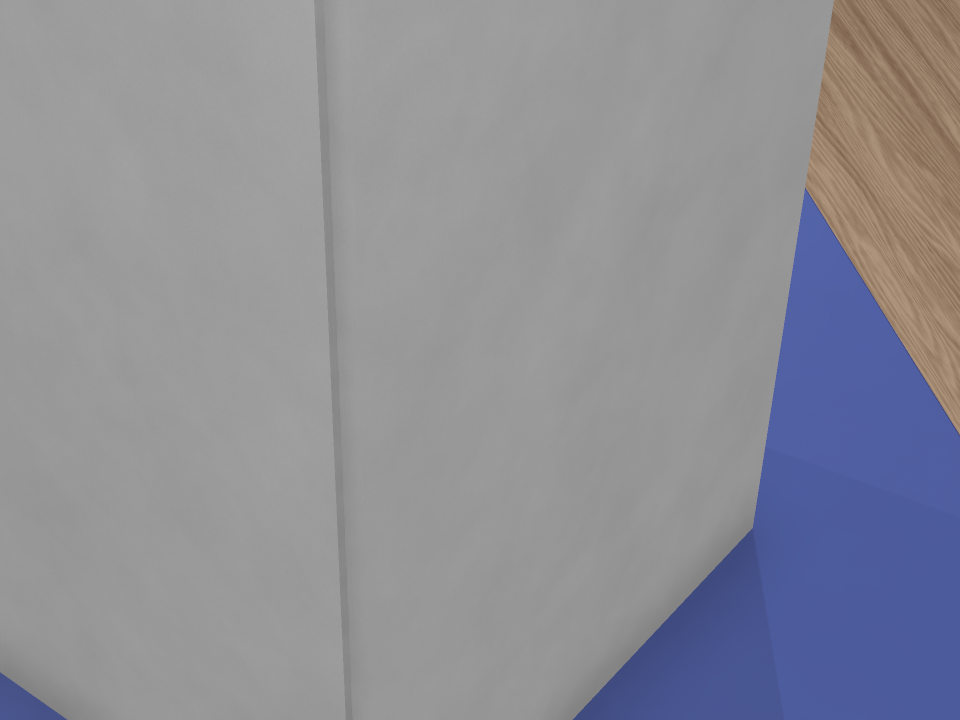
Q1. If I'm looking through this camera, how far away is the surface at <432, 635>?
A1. Close to 68.5 centimetres.

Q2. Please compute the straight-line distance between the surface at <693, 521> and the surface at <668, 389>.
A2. That's roughly 10.9 centimetres.

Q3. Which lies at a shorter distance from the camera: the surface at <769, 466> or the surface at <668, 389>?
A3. the surface at <668, 389>

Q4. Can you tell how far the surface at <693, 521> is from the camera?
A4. 85.7 centimetres, roughly.

